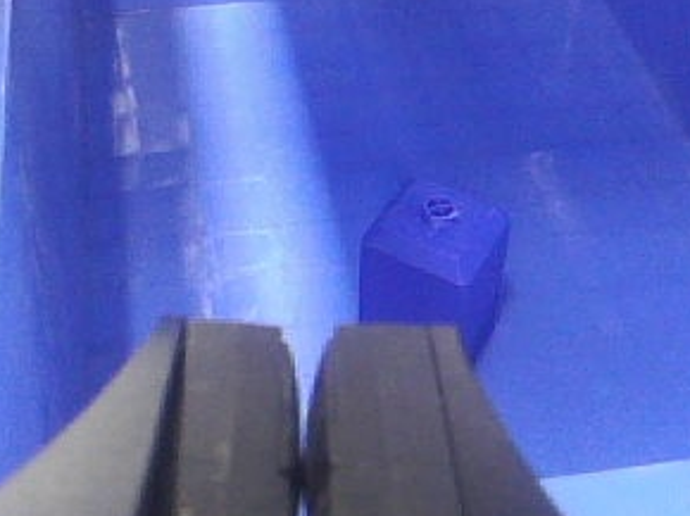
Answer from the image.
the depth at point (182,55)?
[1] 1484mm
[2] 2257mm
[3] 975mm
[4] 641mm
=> [4] 641mm
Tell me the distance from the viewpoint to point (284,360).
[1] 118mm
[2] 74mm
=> [1] 118mm
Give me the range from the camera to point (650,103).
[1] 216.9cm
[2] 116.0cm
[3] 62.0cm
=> [3] 62.0cm
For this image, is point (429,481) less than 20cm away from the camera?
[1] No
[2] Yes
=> [2] Yes
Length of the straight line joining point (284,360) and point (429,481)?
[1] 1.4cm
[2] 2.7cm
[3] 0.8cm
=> [2] 2.7cm
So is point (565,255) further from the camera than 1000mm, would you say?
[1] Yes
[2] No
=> [2] No
